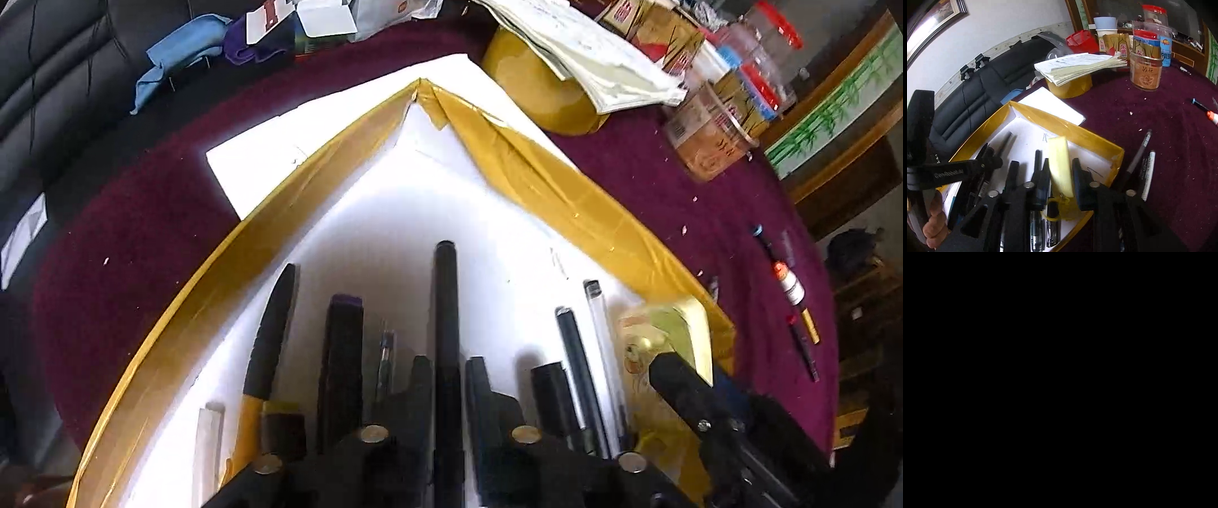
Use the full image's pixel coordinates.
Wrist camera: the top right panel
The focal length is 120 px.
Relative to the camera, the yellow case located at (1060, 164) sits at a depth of 10.3cm.
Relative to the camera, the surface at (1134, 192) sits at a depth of 6.2cm.
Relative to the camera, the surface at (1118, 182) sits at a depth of 12.1cm.
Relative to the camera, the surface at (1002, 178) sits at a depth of 15.7cm.
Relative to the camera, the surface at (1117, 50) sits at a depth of 23.7cm.
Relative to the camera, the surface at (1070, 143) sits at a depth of 16.9cm.
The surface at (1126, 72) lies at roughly 27.5cm from the camera.
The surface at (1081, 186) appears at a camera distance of 7.7cm.
